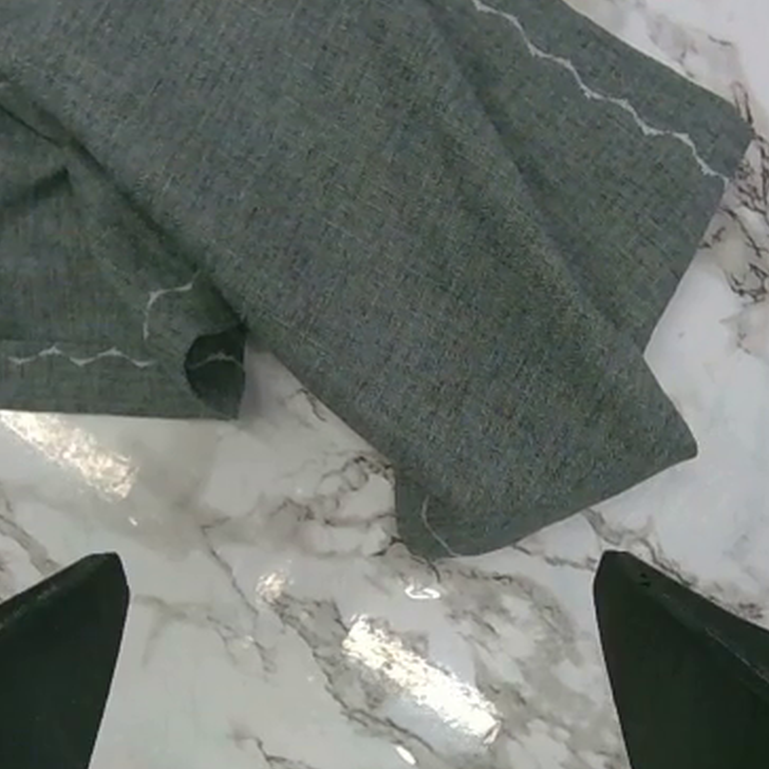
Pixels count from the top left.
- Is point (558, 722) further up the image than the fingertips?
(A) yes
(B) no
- B
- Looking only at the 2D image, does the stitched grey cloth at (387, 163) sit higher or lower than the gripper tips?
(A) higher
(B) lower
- A
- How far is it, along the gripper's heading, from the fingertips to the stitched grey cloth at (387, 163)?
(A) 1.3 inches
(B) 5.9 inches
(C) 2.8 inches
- B
